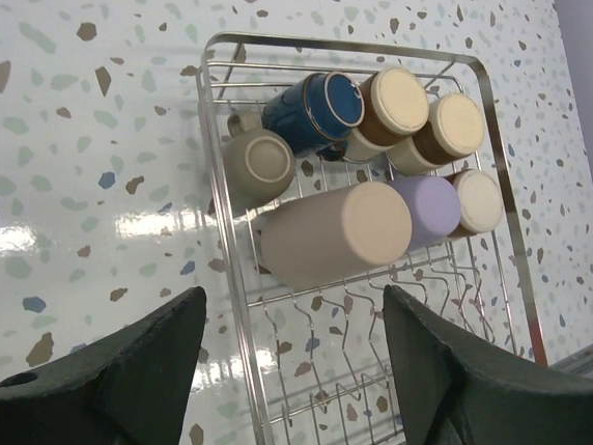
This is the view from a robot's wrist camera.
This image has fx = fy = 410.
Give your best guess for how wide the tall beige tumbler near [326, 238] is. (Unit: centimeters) Probably around 6.4 centimeters.
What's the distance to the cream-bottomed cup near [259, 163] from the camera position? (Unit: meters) That's 0.330 meters.
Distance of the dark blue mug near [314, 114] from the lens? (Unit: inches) Looks like 13.4 inches.
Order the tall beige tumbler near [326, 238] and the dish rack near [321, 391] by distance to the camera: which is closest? The tall beige tumbler, it seems.
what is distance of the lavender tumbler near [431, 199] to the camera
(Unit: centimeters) 34.1 centimeters from the camera.
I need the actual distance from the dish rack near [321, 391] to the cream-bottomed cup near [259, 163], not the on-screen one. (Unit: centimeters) Roughly 24.5 centimeters in a straight line.
